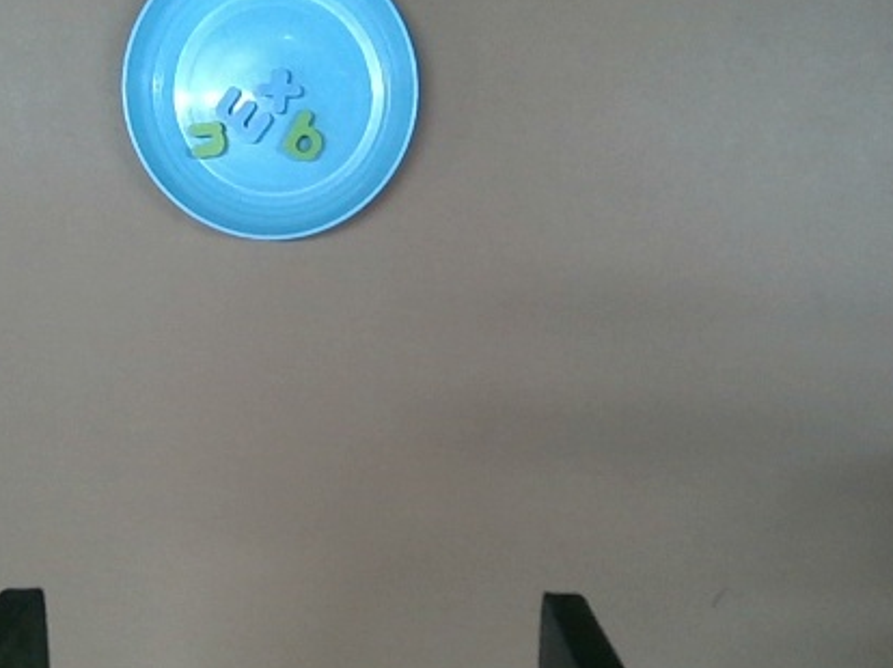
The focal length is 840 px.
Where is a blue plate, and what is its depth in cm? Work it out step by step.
Position in the image: (268, 65)
Endpoints: (124, 87), (417, 87)
Size in pixels = 417 - 124 = 293 px
Real size ≈ 19.9 cm
Depth = focal length × real size / size in pixels = 840 × 19.9 / 293 = 57.1 cm
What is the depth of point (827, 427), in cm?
62.6
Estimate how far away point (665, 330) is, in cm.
61.3
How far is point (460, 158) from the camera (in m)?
0.592
